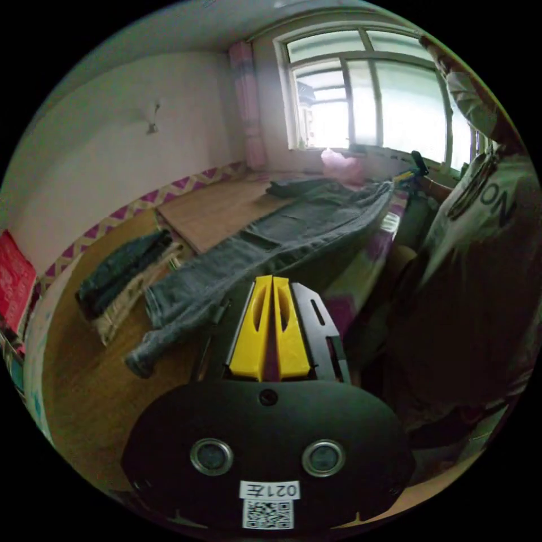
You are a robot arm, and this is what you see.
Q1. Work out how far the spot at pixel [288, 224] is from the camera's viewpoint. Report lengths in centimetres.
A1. 69.1 centimetres

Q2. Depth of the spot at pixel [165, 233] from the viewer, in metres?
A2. 0.517 metres

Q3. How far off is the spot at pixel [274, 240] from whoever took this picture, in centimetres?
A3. 60.1 centimetres

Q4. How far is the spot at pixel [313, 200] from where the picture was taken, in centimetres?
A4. 85.1 centimetres

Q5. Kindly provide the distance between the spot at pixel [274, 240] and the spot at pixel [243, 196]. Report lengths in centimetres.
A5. 74.3 centimetres

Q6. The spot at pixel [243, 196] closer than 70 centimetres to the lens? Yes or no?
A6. no

